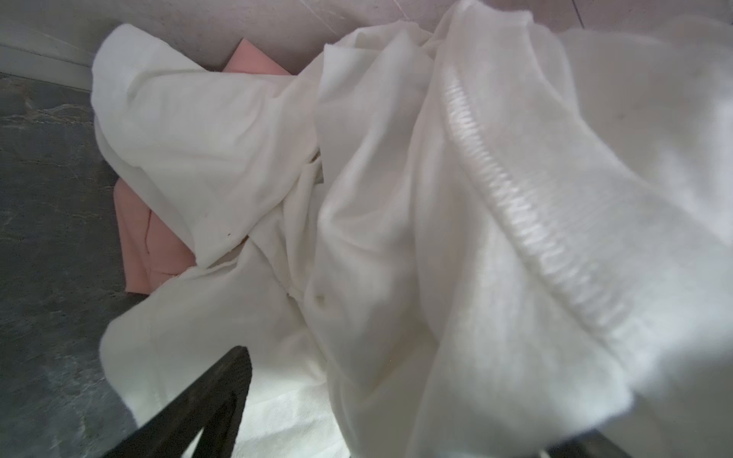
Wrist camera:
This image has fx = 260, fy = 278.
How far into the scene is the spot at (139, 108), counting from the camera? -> about 15 cm
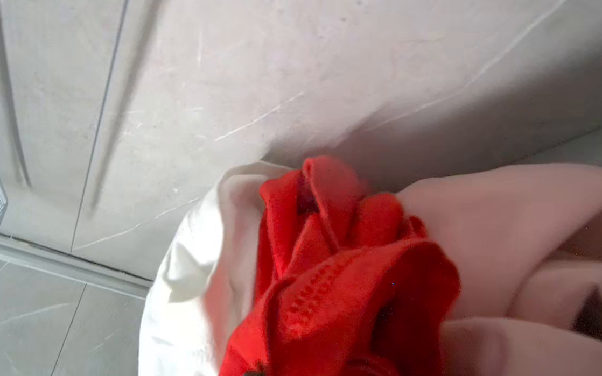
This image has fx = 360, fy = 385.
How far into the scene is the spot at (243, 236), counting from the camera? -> about 20 cm
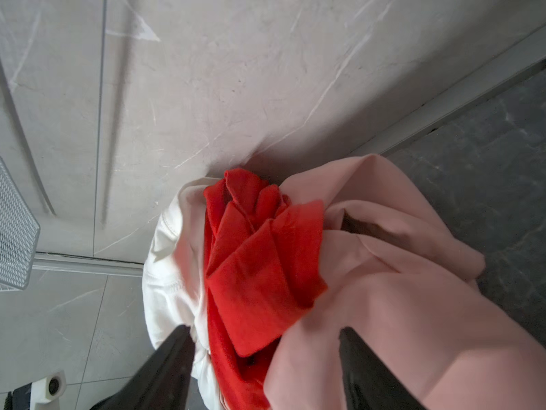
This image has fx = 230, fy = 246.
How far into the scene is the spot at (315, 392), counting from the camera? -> about 10 cm
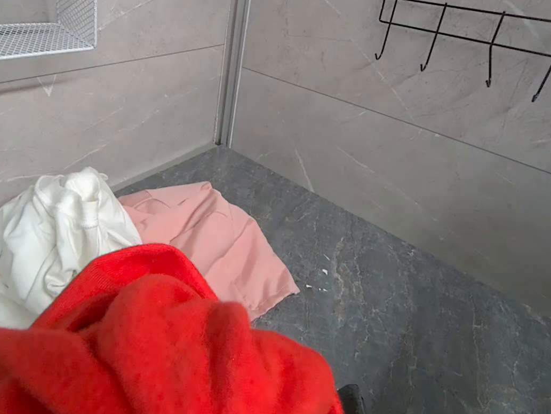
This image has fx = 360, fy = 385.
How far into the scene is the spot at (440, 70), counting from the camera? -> about 64 cm
